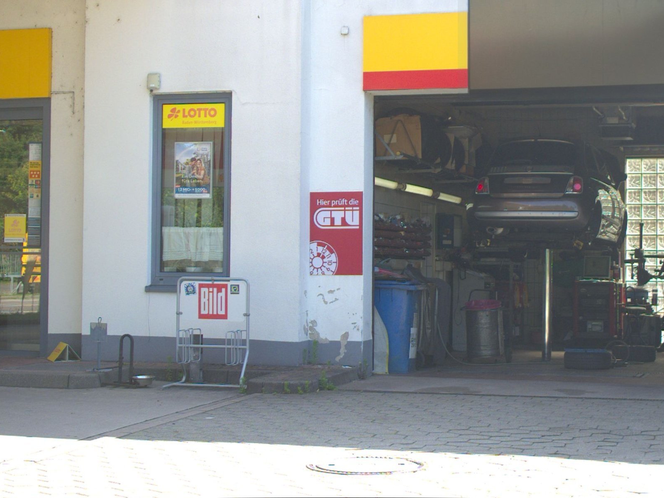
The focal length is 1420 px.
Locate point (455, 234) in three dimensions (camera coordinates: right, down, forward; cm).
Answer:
(175, -21, 2017)

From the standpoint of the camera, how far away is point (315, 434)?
1114cm

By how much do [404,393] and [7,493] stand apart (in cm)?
616

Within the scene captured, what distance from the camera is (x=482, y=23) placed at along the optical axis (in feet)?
49.3

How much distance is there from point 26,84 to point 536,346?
933 centimetres

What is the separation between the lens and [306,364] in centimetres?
1527

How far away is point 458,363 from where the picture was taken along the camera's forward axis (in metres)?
18.1

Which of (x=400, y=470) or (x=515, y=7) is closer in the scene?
(x=400, y=470)

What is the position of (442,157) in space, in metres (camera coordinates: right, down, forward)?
(1.33, -1.10, 17.09)

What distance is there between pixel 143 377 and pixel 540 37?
5.43 m

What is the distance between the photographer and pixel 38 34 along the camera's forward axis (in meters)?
16.6

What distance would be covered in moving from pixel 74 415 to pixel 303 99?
15.3 feet

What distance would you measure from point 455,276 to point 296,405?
24.9 feet

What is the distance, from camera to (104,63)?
52.7ft

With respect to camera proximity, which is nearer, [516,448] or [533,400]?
[516,448]

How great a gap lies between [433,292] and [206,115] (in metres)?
3.27

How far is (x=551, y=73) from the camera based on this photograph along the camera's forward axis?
1479 centimetres

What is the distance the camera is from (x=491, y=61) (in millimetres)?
14999

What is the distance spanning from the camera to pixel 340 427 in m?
11.5

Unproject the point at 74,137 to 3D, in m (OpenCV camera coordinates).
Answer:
(-2.99, -1.29, 16.54)

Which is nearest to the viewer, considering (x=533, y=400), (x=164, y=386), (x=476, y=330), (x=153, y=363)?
(x=533, y=400)

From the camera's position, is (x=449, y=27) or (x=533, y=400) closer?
(x=533, y=400)

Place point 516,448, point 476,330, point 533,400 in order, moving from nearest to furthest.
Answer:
point 516,448
point 533,400
point 476,330
